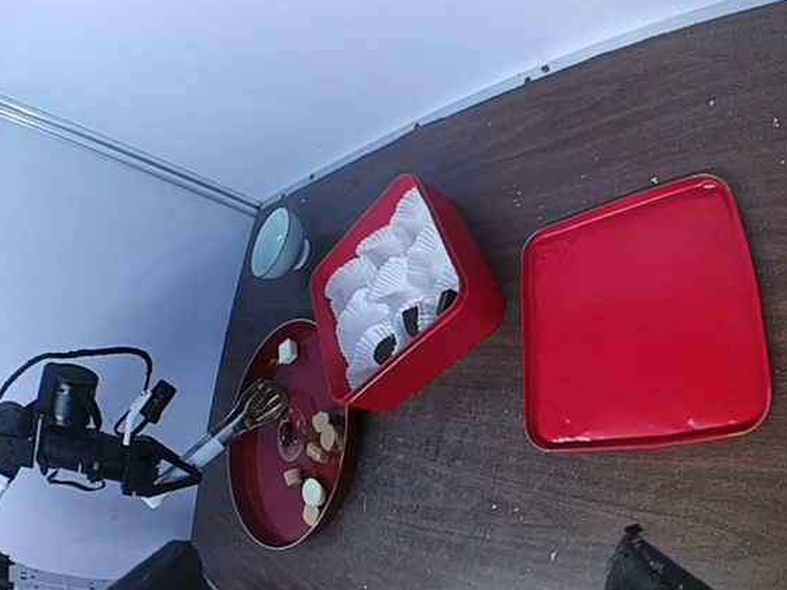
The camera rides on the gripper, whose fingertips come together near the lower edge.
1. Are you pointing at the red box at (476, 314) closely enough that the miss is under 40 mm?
No.
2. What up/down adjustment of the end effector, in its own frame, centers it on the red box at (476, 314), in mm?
Down: 68 mm.
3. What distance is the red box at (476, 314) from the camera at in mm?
Approximately 392 mm.
